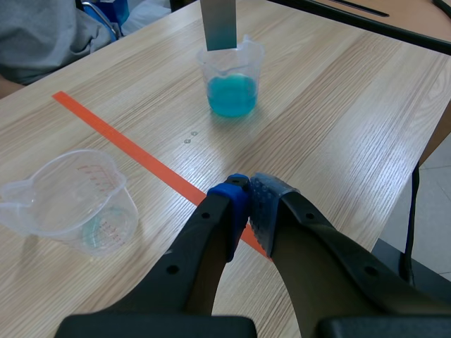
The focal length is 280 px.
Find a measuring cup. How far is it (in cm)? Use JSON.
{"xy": [75, 202], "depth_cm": 31.5}
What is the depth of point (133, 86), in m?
0.486
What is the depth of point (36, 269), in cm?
29.7
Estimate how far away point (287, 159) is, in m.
0.382
